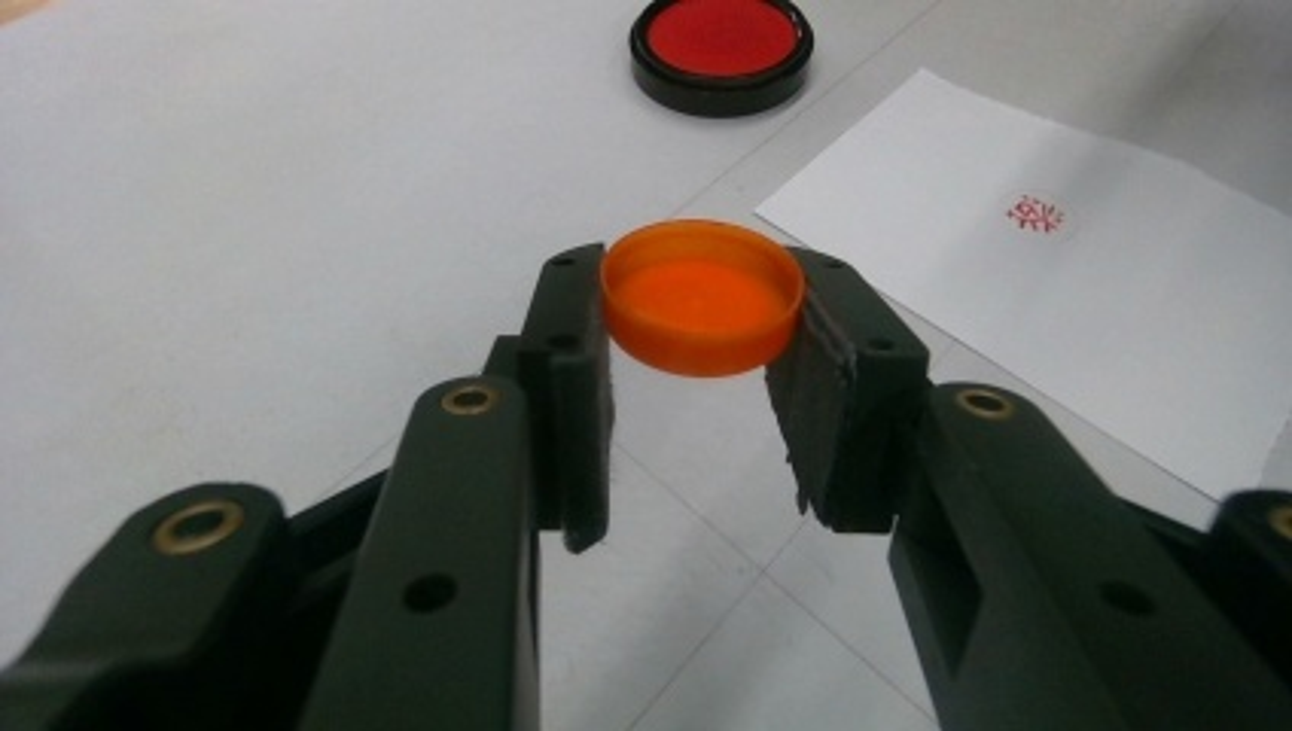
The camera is 16 centimeters above the table.
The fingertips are 7 centimeters off the table.
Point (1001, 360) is 0 centimeters above the table.
